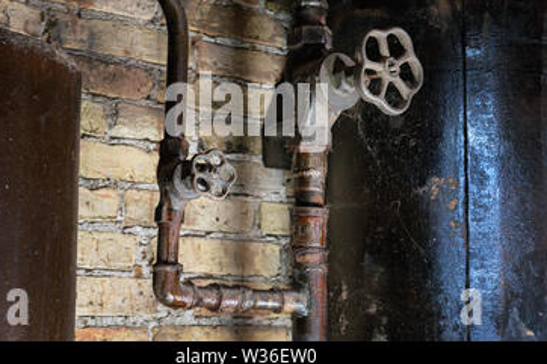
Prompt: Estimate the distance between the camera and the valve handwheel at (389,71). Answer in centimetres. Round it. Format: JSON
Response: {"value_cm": 222}

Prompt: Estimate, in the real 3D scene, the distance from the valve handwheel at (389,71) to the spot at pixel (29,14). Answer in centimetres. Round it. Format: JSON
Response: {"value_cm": 76}

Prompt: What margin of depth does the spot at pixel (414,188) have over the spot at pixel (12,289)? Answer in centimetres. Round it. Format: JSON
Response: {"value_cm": 34}

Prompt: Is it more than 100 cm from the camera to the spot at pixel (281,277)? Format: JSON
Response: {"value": true}

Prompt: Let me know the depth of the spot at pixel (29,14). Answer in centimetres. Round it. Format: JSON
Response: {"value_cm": 243}

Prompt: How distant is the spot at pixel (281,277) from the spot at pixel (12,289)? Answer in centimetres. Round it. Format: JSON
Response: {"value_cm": 81}

